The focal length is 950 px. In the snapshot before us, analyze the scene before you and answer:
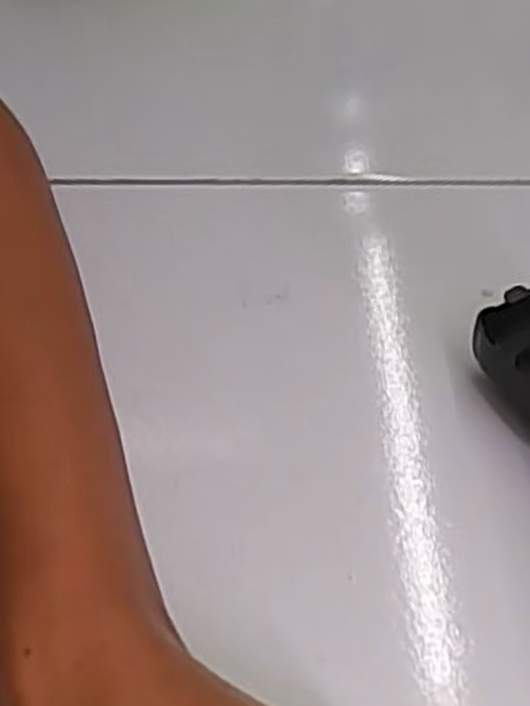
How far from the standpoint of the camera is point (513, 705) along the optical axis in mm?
276

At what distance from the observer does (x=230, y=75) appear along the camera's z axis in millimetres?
727

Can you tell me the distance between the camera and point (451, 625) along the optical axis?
0.951 ft

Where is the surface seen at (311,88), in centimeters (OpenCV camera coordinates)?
(3.9, -21.8, 79.4)

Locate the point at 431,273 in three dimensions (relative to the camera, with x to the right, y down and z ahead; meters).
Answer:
(0.082, -0.039, 0.465)

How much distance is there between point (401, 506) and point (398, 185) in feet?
0.56

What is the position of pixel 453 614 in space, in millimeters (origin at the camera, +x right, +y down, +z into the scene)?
(59, 82, 292)

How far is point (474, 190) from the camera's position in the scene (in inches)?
17.10

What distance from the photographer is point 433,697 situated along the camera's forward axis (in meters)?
0.28

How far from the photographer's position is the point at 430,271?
464mm

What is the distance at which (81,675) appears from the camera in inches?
8.30

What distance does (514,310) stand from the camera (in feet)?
1.14

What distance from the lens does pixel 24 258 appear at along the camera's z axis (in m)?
0.29
